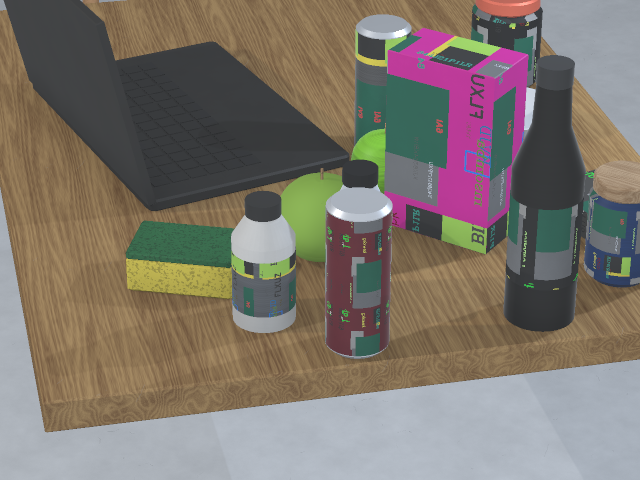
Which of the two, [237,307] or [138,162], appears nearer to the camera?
[237,307]

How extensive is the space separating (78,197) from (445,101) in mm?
371

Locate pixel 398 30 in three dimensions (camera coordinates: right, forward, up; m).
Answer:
(0.074, 1.852, 0.197)

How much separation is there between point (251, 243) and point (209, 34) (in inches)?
24.82

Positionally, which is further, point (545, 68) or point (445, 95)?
point (445, 95)

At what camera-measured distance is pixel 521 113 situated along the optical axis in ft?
5.682

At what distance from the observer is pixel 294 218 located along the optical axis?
1.698 meters

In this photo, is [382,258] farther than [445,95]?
No

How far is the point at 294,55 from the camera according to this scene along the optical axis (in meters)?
2.132

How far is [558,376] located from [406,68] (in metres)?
1.297

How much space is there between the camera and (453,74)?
1688mm

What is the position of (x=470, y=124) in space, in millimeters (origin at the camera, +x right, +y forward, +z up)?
(130, 1700, 100)

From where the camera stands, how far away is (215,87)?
6.660ft

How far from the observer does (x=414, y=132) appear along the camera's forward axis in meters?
1.738

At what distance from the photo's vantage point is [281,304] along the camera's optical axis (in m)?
1.626

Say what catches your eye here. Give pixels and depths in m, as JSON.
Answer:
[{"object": "bottle", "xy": [263, 266], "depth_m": 1.603}, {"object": "can", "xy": [358, 272], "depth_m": 1.556}]

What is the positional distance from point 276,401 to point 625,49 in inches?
100.01

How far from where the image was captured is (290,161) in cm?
188.3
